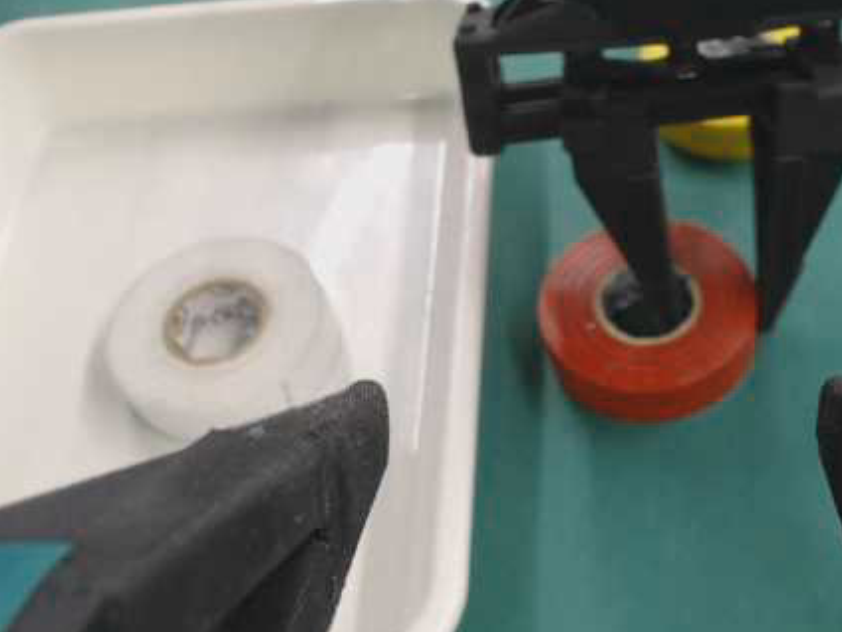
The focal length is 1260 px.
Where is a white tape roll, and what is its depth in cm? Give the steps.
Pixel: (223, 338)
Endpoints: (110, 371), (327, 299)
Size in pixels = sqrt((327 - 110)^2 + (371 - 299)^2) = 229 px
Physical size: about 7.7 cm
Distance = focal length * physical size / size in pixels = 1260 * 7.7 / 229 = 42.4 cm
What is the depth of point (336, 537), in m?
0.15
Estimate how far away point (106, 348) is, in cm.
43.9
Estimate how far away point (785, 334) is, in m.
0.43
